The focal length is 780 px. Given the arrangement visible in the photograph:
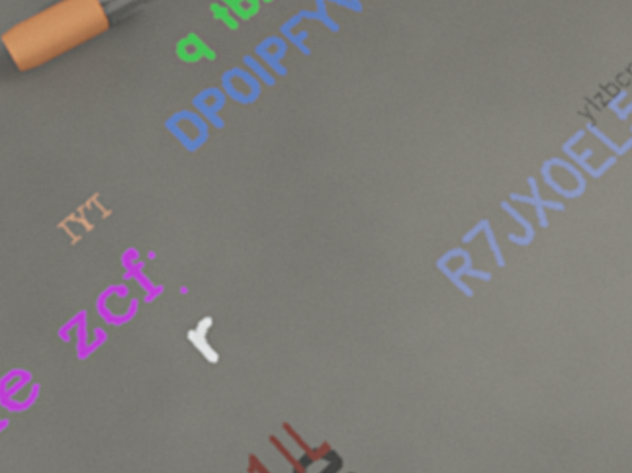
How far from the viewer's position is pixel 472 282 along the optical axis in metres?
0.25

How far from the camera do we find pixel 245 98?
0.27m

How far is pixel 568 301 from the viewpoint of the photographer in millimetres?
254

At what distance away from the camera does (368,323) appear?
24.7cm

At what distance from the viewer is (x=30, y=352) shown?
0.775 ft

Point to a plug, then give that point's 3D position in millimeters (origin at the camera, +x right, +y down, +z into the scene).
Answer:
(73, 20), at (-82, -73, 259)
